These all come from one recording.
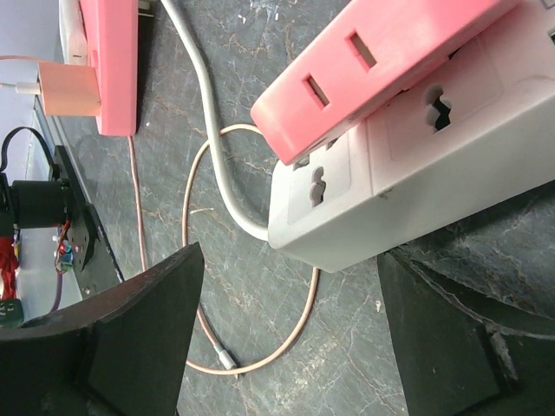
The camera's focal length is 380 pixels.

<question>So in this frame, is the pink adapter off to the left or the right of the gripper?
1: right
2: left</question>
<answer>1</answer>
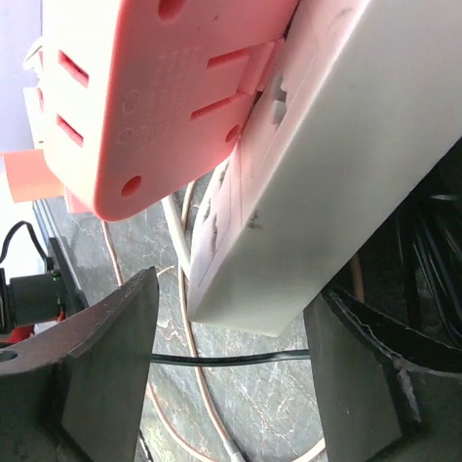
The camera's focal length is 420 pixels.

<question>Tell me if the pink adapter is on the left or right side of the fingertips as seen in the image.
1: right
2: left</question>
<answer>2</answer>
